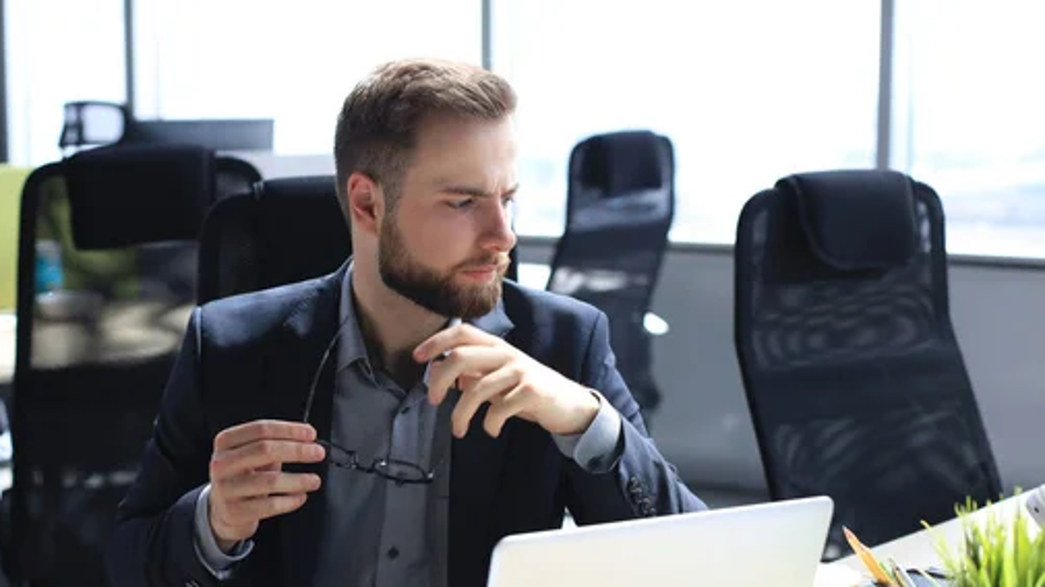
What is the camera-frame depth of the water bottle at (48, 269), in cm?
316.4
